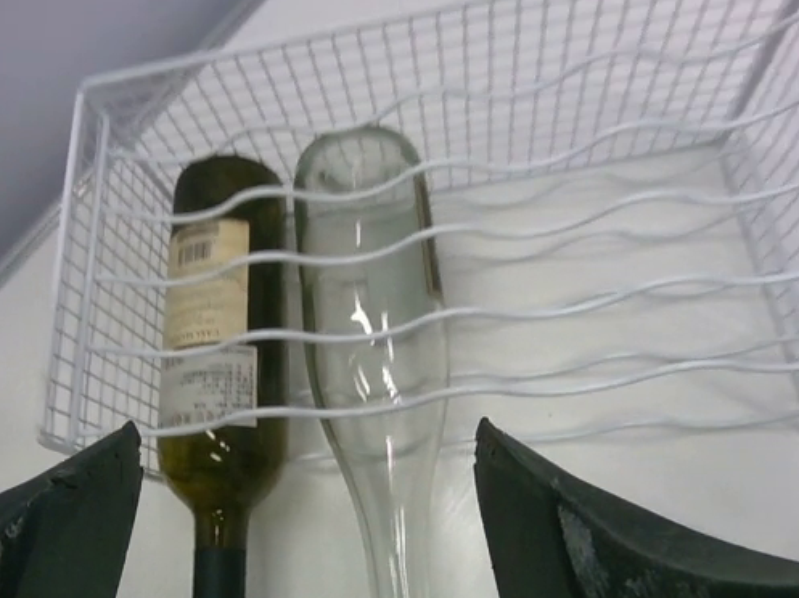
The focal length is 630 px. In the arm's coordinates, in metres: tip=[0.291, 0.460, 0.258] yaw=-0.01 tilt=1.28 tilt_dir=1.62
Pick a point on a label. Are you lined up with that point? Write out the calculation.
Label: at (211, 386)
Going straight down, the gripper lands at: (403, 546)
Error right in the picture ≈ -0.093 m
Error up in the picture ≈ 0.081 m
Picture right, in the arm's axes = (cos(yaw), sin(yaw)) = (cos(-0.01), sin(-0.01)) = (1.000, -0.010)
Picture up, in the arm's axes = (-sin(yaw), cos(yaw)) = (0.010, 1.000)
Move = error right × picture right + error up × picture up = -0.093 × (1.000, -0.010) + 0.081 × (0.010, 1.000) = (-0.092, 0.082) m
Goal = tip + move = (0.291, 0.460) + (-0.092, 0.082) = (0.199, 0.542) m
Length of the move = √((-0.092)² + 0.082²) = 0.123 m
Lined up (within 0.02 m)? 0.123 ≥ 0.02, so no
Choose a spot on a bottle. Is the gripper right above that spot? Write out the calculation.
Bottle: at (225, 466)
Going straight down, the gripper lands at: (403, 546)
Error right in the picture ≈ -0.087 m
Error up in the picture ≈ 0.041 m
Picture right, in the arm's axes = (cos(yaw), sin(yaw)) = (cos(-0.01), sin(-0.01)) = (1.000, -0.010)
Picture up, in the arm's axes = (-sin(yaw), cos(yaw)) = (0.010, 1.000)
Move = error right × picture right + error up × picture up = -0.087 × (1.000, -0.010) + 0.041 × (0.010, 1.000) = (-0.087, 0.042) m
Goal = tip + move = (0.291, 0.460) + (-0.087, 0.042) = (0.204, 0.502) m
Length of the move = √((-0.087)² + 0.042²) = 0.097 m
Lined up (within 0.02 m)? 0.097 ≥ 0.02, so no
